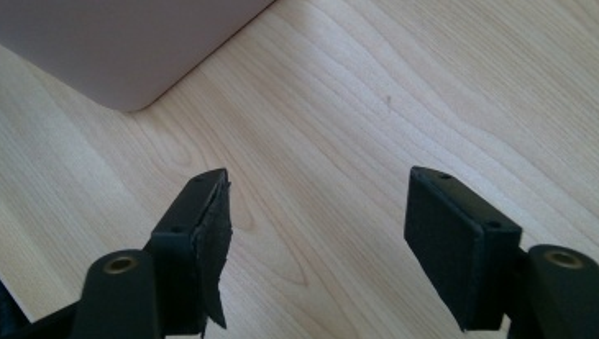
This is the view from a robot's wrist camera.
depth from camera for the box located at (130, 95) 18 centimeters or so.
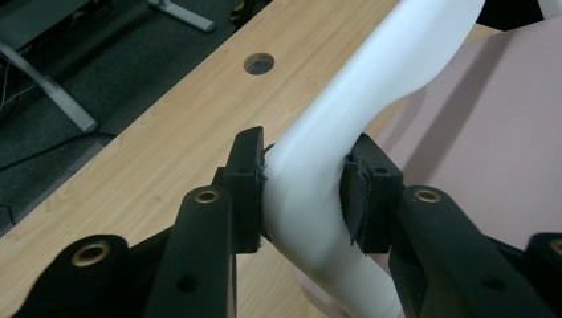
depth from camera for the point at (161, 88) 138 centimeters or so.
